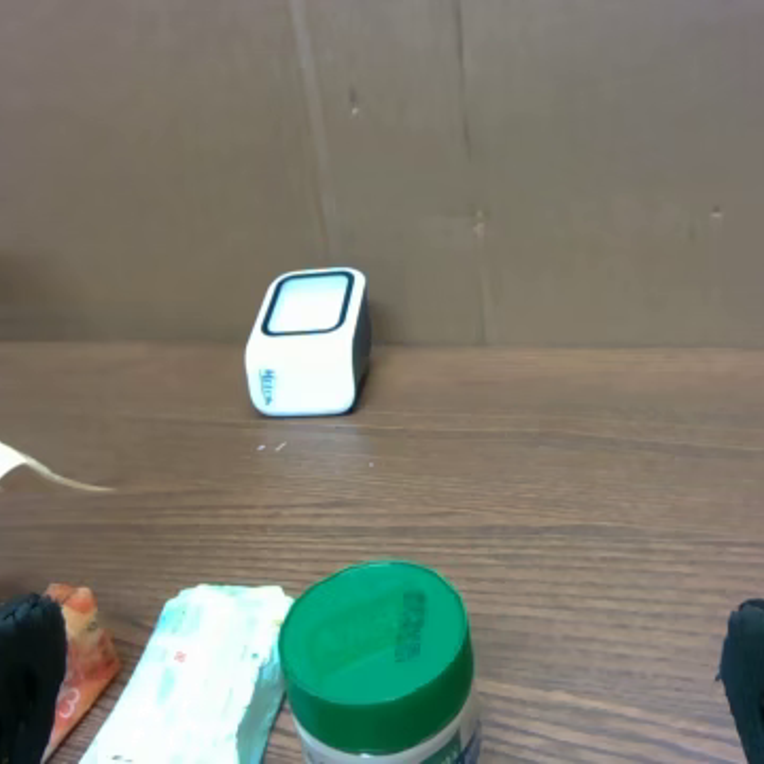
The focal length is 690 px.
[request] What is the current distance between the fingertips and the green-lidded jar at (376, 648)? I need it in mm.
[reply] 143
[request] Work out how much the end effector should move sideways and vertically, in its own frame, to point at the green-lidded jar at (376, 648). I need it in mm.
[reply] left: 7; down: 104
